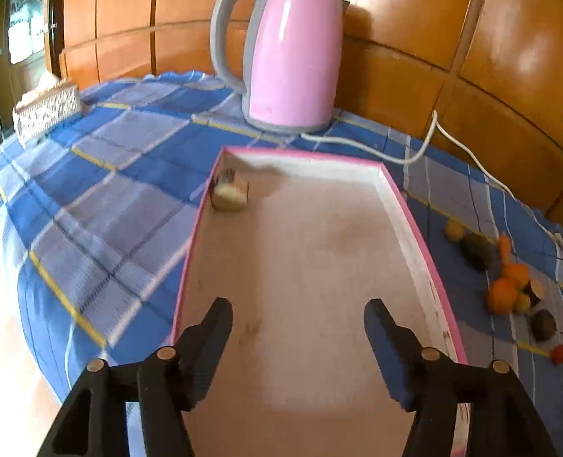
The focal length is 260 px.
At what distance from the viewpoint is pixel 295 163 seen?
0.905 feet

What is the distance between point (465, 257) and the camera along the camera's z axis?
23.8cm

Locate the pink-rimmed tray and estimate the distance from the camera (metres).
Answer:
(408,219), 0.219 metres

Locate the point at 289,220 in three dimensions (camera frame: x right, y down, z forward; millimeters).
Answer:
(7, -7, 234)

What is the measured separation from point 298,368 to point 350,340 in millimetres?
43

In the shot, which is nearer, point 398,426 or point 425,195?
point 398,426

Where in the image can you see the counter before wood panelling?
(488, 26)

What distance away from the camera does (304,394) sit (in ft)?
0.442

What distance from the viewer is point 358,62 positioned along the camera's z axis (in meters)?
0.400

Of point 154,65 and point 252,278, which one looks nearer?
point 252,278

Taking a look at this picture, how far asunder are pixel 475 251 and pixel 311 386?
0.227 meters

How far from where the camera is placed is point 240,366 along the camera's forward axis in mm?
144

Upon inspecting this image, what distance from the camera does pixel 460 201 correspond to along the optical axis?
1.030ft

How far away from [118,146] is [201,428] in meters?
0.369

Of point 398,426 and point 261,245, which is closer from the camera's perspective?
point 398,426

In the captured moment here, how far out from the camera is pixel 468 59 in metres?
0.292

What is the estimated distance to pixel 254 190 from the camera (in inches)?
10.18

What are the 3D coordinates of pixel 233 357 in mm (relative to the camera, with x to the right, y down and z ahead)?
(-32, 82, 147)

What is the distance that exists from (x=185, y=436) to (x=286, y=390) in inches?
4.41
